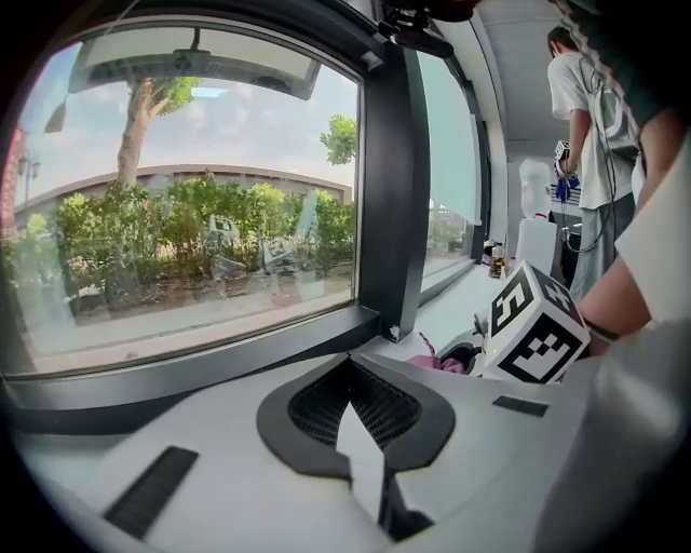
What is the distance between the camera and the cloth at pixel <447, 365>?
Options: 34.1 centimetres | 9.2 centimetres | 17.7 centimetres
=> 17.7 centimetres
From where this photo was taken, how far away is point <285, 201>?
Options: 25.0 centimetres | 13.2 centimetres
=> 25.0 centimetres
Compute the norm of the vector from the cloth at pixel <447, 365> to point <353, 421>.
Options: 13.9 centimetres | 7.0 centimetres
=> 13.9 centimetres
I want to know how far point <354, 135> is from the camera.
Options: 185.2 centimetres | 100.6 centimetres | 29.7 centimetres | 54.6 centimetres
=> 29.7 centimetres
